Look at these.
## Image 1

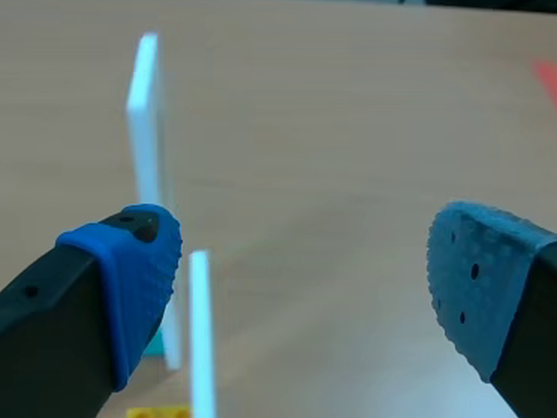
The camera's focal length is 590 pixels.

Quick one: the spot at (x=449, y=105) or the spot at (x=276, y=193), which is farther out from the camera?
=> spot at (x=449, y=105)
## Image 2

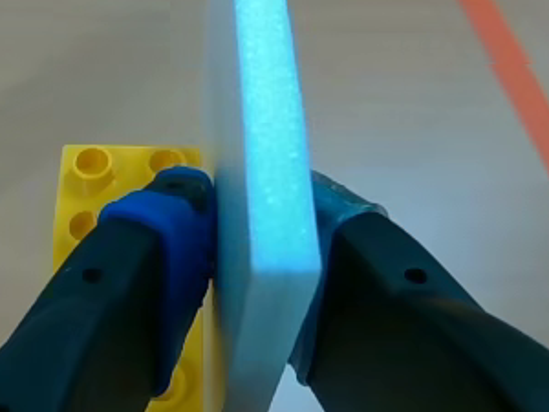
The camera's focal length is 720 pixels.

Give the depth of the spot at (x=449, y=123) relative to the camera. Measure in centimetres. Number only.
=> 32.3
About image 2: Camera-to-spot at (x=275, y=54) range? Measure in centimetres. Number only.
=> 8.9
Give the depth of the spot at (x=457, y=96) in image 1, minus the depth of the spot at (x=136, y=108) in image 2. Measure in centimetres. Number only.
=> 14.7
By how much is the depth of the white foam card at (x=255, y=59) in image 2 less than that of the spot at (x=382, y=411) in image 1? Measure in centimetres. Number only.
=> 17.5
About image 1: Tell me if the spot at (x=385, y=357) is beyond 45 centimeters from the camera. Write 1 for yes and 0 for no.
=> 0
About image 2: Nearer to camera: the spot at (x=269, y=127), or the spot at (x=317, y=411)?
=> spot at (x=269, y=127)
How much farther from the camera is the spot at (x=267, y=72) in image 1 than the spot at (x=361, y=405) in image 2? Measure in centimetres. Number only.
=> 34.6
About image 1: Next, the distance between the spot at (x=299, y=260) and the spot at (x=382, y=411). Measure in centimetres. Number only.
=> 9.1
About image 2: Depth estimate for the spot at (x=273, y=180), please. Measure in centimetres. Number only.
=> 8.0
